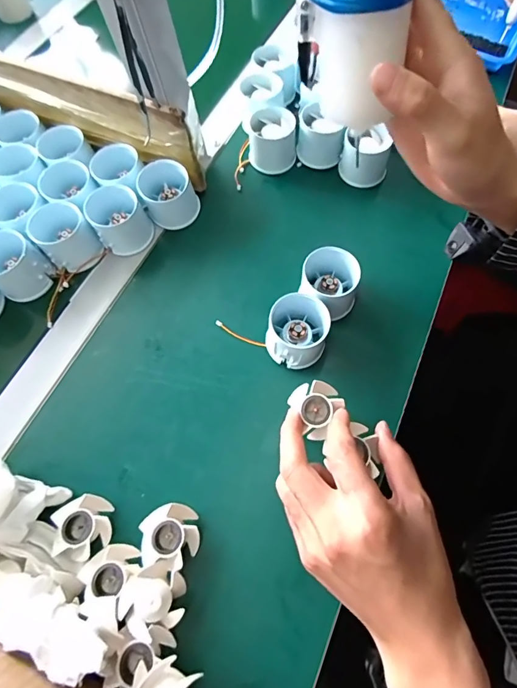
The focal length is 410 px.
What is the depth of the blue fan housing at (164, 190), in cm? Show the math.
Endpoints: (152, 161), (185, 228)
True size ≈ 7.9 cm
Size in the image = √((185 − 152)² + (228 − 161)²) = 75 px
Depth = focal length × true size / size in the image = 410 × 7.9 / 75 = 43.2 cm
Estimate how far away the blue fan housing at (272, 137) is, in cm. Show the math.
Endpoints: (270, 106), (270, 176)
True size ≈ 8.0 cm
Size in the image = 176 − 106 = 70 px
Depth = focal length × true size / size in the image = 410 × 8.0 / 70 = 46.9 cm
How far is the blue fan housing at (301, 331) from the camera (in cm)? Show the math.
Endpoints: (297, 292), (297, 370)
True size ≈ 7.0 cm
Size in the image = 370 − 292 = 78 px
Depth = focal length × true size / size in the image = 410 × 7.0 / 78 = 36.8 cm
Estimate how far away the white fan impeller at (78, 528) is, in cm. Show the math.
Endpoints: (83, 494), (83, 562)
True size ≈ 5.3 cm
Size in the image = 562 − 494 = 68 px
Depth = focal length × true size / size in the image = 410 × 5.3 / 68 = 32.0 cm
